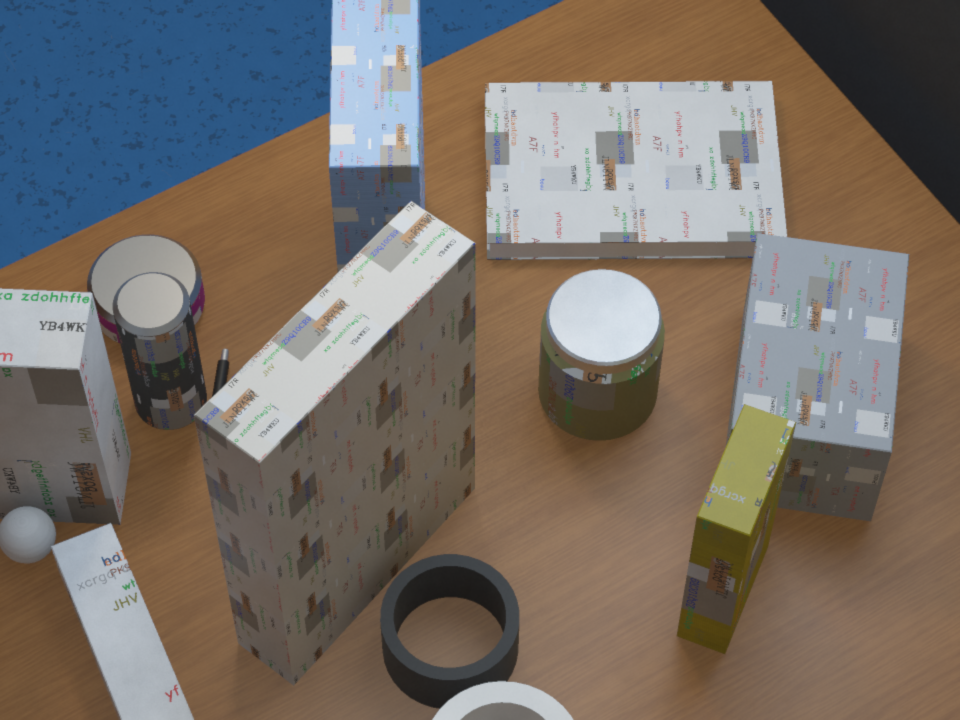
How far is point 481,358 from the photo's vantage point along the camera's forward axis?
1.752 meters

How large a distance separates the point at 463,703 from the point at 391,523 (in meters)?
0.131

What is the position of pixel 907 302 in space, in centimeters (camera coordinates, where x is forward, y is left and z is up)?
(178.0, -32.3, 4.3)

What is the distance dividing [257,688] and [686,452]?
0.355 meters

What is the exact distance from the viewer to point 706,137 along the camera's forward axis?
1835mm

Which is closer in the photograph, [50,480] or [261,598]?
[261,598]

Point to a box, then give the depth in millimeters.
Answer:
(345, 441), 1440 millimeters

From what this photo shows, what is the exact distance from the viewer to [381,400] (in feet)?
4.761

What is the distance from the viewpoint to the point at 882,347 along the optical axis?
164.0 cm

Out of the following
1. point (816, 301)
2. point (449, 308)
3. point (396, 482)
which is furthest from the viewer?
point (816, 301)

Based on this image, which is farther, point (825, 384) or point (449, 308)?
point (825, 384)

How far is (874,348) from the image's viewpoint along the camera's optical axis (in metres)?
1.640

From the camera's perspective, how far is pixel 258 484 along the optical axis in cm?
137.7

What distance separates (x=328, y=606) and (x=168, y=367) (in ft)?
0.683

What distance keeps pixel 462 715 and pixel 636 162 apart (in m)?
0.492

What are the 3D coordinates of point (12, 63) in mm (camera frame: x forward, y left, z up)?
(3073, 609, 386)

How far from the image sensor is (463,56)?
1.907 meters

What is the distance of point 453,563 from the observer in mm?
1607

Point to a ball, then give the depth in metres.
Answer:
[27,534], 1.630 metres
